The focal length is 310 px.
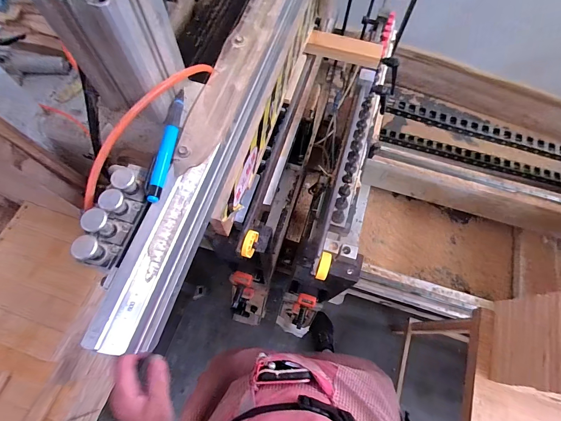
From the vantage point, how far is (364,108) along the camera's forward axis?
0.773 metres

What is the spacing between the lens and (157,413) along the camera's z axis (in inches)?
13.93

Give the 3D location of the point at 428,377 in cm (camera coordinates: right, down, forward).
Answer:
(60.6, 68.8, 126.7)

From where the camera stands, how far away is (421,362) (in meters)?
1.277

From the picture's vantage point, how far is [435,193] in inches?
56.83

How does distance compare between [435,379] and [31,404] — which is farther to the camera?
[435,379]

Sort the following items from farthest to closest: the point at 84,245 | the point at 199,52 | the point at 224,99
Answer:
the point at 199,52 > the point at 224,99 > the point at 84,245

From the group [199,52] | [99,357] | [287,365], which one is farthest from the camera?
[199,52]

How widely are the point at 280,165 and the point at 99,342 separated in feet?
1.789

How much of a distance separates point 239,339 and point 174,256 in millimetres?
1179

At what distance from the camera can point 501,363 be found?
2.213ft

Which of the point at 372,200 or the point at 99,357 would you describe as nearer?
the point at 99,357

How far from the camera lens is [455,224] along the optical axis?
1.530 m

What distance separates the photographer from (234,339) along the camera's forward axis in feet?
4.410

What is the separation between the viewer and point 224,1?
0.694 meters

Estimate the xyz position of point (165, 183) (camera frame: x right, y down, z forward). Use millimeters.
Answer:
(-108, -25, 289)

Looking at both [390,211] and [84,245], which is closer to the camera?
[84,245]

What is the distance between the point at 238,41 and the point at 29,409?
2.195 ft

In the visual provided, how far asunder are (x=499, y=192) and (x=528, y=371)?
36.41 inches

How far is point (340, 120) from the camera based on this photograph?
2.652 feet

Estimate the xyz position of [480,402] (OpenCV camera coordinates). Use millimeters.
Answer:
(442, 424, 681)

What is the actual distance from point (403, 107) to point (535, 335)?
1.041 meters

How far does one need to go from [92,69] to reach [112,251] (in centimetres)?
16.8
